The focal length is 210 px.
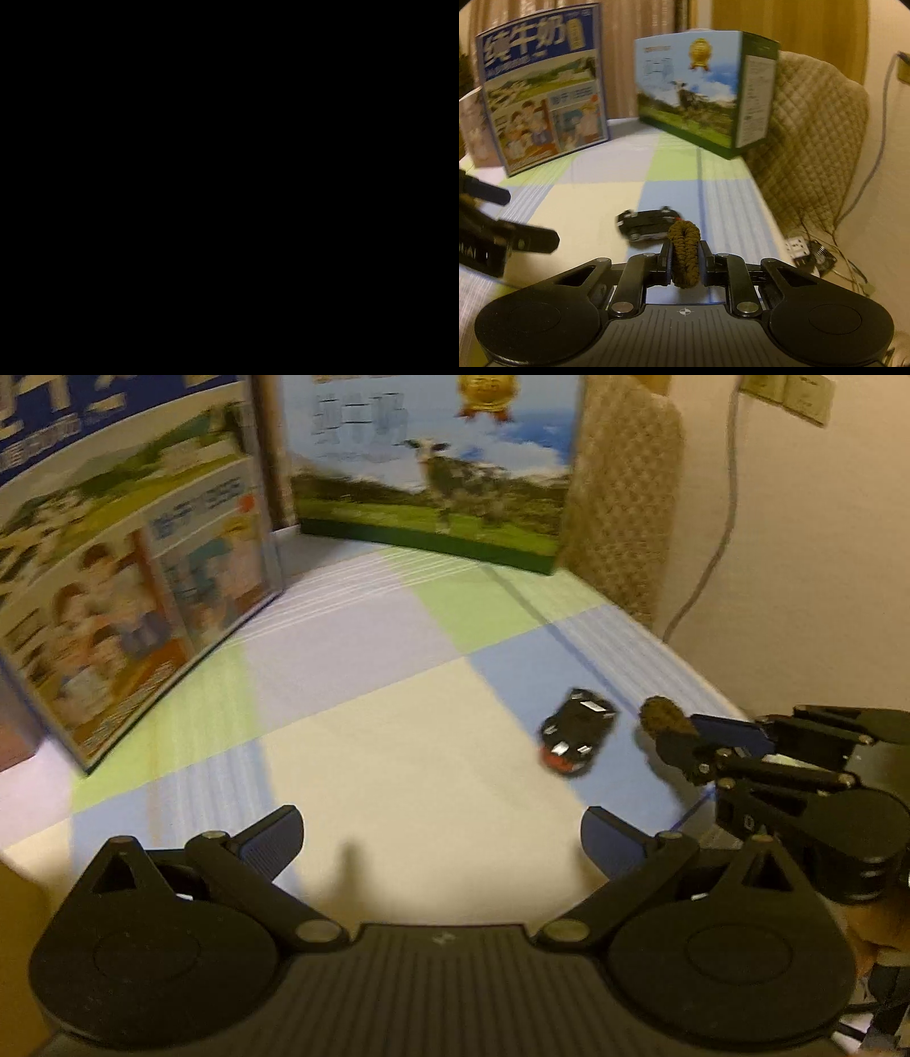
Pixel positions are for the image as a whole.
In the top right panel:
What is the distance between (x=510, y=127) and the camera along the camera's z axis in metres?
0.270

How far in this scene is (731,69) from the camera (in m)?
0.264

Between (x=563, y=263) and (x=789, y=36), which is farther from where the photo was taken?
(x=789, y=36)

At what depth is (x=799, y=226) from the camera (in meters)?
0.611

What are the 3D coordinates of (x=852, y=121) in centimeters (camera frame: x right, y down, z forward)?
(49.1, -19.1, 46.1)

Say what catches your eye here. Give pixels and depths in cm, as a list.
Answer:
- pastel checked tablecloth (594, 203): 25.5 cm
- quilted chair (808, 133): 49.2 cm
- brown scrunchie (684, 251): 12.7 cm
- black toy car (648, 225): 19.7 cm

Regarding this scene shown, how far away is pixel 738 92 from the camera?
27.9 centimetres

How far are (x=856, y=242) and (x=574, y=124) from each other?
849 millimetres

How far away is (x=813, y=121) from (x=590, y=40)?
1.768 ft

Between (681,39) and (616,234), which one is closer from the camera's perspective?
(616,234)

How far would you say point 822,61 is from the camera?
1.333 ft

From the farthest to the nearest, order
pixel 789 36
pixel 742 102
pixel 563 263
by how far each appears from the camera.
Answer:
pixel 789 36
pixel 742 102
pixel 563 263

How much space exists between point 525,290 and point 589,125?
0.368 metres

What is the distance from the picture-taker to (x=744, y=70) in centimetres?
26.4

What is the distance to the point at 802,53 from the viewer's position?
424mm

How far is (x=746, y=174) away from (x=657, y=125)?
0.237 m

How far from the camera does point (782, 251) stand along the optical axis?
19.4 centimetres

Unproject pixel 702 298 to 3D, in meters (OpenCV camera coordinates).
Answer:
(0.014, 0.094, 0.157)
